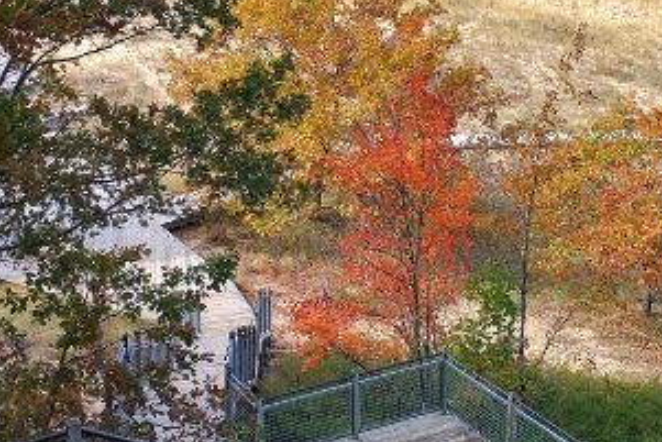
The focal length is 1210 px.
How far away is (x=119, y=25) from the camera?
502 inches

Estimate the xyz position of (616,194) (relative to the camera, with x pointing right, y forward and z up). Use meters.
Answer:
(5.63, 23.47, 0.51)

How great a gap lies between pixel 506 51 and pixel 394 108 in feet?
79.9

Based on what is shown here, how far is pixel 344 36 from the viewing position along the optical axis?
2706cm

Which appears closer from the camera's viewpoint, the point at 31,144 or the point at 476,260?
the point at 31,144

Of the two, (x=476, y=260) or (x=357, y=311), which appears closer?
(x=357, y=311)

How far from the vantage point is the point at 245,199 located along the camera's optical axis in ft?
43.4

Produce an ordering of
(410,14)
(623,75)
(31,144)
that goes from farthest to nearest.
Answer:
(623,75) > (410,14) > (31,144)

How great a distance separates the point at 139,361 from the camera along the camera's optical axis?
47.5 feet

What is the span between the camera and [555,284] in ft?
95.8

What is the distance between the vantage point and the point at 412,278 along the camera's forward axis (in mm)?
20882

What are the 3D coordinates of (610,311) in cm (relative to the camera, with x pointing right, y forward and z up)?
(654, 2811, -211)

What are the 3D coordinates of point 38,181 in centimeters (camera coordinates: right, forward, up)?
(-283, 1199, 40)

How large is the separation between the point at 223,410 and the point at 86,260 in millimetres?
5027

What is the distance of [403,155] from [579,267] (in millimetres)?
10021

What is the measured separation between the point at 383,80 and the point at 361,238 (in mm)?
2918

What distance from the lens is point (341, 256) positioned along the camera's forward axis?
1146 inches

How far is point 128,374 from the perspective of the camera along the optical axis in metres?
12.8

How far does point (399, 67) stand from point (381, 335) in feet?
19.1

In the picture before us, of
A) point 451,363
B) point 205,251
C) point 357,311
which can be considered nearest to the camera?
point 451,363

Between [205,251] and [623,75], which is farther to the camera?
[623,75]

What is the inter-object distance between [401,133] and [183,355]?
884 cm

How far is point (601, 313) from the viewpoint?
28128 mm
